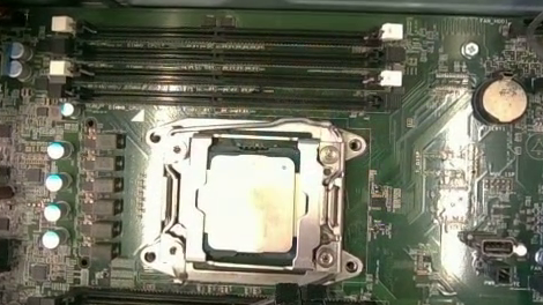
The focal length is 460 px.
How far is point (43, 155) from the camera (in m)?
0.219
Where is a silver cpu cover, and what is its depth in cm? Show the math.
Position in the image: (244, 193)
Edge pixels: (146, 198), (342, 203)
Apparent size = sqrt((342 - 146)^2 + (203 - 198)^2) = 196 px
Real size ≈ 9.1 cm
Depth = focal length * real size / apparent size = 460 * 9.1 / 196 = 21.4 cm
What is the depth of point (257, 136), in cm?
21.1
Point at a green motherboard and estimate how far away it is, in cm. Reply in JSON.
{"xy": [454, 180], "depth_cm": 21.1}
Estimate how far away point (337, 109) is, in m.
0.213
